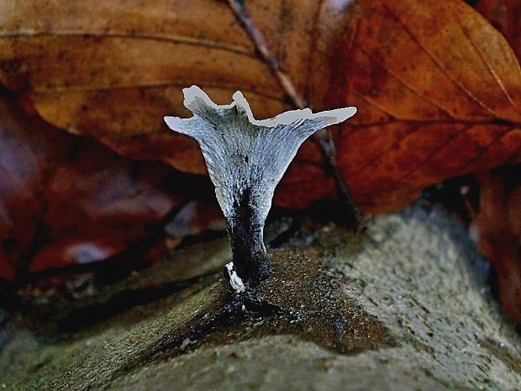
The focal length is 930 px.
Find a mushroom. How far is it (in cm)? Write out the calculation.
Position in the image: (247, 166)
Edges: (242, 94), (242, 291)
Size in the image = 291 - 94 = 197 px
Actual size ≈ 3.3 cm
Distance = focal length × actual size / size in the image = 930 × 3.3 / 197 = 15.6 cm
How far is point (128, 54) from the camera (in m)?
0.20
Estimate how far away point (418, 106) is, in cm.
20.3
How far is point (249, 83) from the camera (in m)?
0.21
